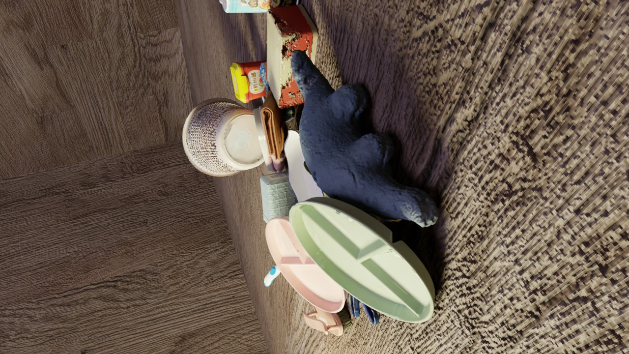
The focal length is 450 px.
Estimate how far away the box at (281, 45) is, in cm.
78.2
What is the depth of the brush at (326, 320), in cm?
97.8
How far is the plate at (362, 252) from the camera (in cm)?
60.8
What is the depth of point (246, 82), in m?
1.026
